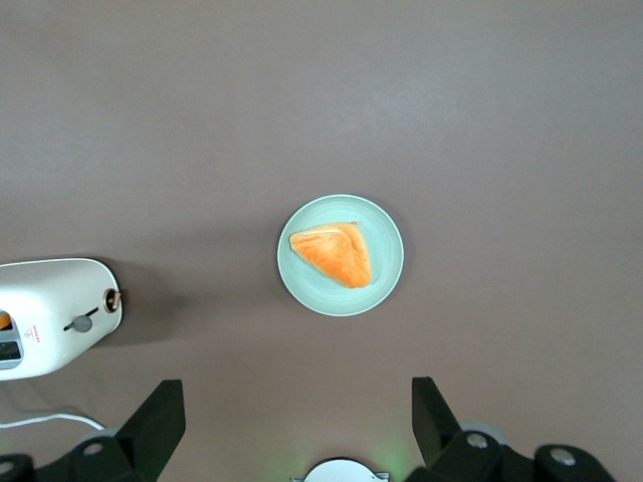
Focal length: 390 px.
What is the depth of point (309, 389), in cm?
69.2
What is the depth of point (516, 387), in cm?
68.9
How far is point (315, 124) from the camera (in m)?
0.60
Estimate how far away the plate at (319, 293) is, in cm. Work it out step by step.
True span ≈ 20.2 cm
Edge pixels: (277, 255), (403, 255)
Span in the image = 403 − 277 = 126 px
Distance from the camera = focal length × true span ÷ span in the image = 390 × 20.2 ÷ 126 = 62.5 cm
